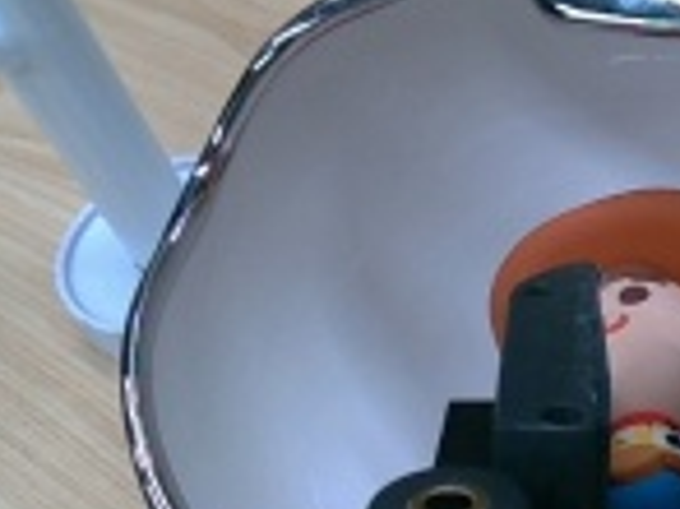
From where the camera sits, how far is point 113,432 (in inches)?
10.00

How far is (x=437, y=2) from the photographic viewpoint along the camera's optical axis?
157mm

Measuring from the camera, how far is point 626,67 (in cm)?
17.8

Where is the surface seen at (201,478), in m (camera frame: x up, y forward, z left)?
(-0.032, 0.149, 0.019)

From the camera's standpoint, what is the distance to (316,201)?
181mm

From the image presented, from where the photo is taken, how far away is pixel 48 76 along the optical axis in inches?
8.57

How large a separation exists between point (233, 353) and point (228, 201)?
0.080 ft

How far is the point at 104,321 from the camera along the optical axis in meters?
0.259

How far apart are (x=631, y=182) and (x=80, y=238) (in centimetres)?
14.8

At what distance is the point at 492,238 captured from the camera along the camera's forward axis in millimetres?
196

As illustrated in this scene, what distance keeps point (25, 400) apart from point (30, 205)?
0.224 feet

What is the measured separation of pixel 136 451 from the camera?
14.0cm

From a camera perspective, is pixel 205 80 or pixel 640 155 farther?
pixel 205 80

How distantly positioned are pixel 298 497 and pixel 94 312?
0.105m

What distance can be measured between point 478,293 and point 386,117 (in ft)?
0.133

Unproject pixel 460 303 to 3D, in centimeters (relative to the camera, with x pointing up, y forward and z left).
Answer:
(-1.0, 19.7, -2.4)

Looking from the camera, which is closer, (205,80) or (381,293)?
(381,293)

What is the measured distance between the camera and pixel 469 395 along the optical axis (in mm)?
194

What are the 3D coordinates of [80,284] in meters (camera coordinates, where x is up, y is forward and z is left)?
(-0.008, 0.268, 0.061)

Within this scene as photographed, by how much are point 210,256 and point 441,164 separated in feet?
0.171
